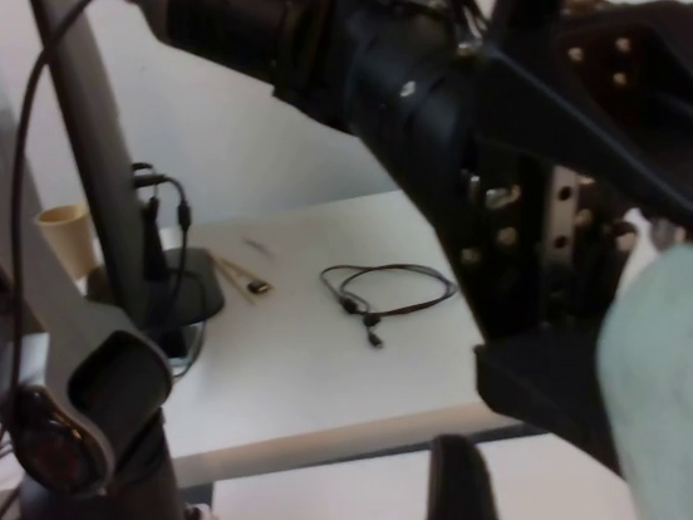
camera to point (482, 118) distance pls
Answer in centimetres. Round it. 18
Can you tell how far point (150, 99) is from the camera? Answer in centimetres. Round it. 158
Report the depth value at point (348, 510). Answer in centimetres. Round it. 57
